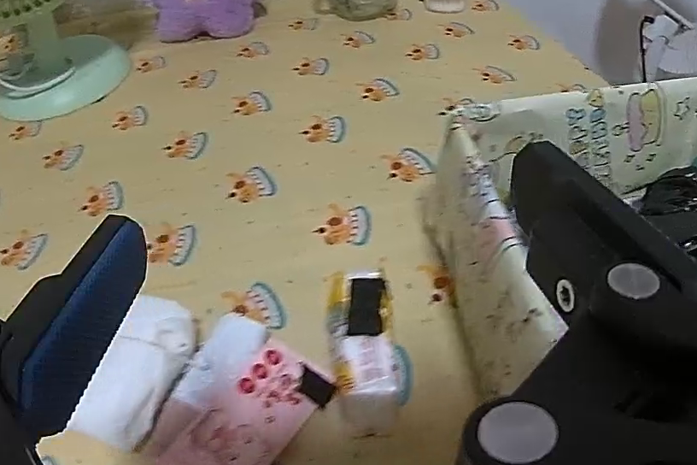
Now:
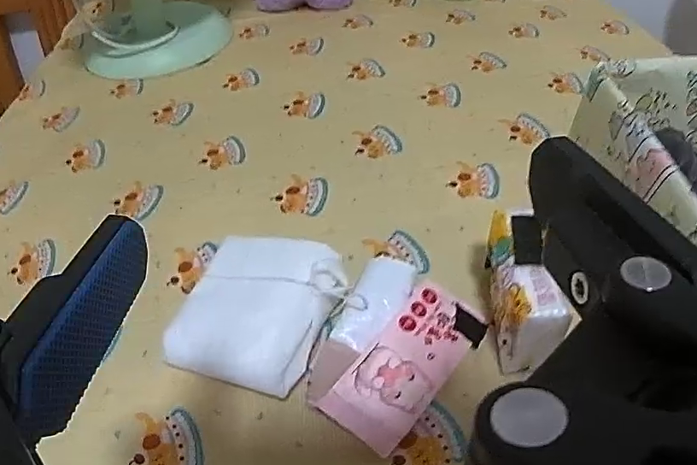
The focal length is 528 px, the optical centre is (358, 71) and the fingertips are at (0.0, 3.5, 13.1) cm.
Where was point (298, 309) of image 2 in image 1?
[143, 368]
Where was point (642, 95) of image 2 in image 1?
[513, 138]
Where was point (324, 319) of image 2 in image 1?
[171, 377]
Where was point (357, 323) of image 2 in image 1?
[199, 383]
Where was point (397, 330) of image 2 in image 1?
[236, 392]
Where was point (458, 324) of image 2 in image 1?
[303, 386]
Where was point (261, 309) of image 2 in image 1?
[111, 365]
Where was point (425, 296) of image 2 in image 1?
[269, 357]
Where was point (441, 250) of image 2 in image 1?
[299, 303]
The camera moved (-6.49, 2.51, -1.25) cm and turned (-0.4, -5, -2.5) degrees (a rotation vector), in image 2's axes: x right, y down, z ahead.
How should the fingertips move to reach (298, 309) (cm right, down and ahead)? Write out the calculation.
In image 1: (143, 368)
Lens distortion: too large to triangulate
Depth by eye: about 23.6 cm
Right of the camera: about -2.9 cm
Down from the camera: about 11.5 cm
From the fingertips = (right, down, depth) - fingertips = (-2.9, 11.5, 23.6) - (0.0, 3.5, 13.1) = (-2.9, 8.0, 10.5) cm
Between the fingers? no
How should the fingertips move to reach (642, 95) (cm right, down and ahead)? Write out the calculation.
In image 1: (513, 138)
Lens distortion: too large to triangulate
Depth by eye: about 29.0 cm
Right of the camera: about 17.4 cm
Down from the camera: about 1.4 cm
From the fingertips = (right, down, depth) - fingertips = (17.4, 1.4, 29.0) - (0.0, 3.5, 13.1) = (17.4, -2.1, 15.9) cm
Between the fingers? no
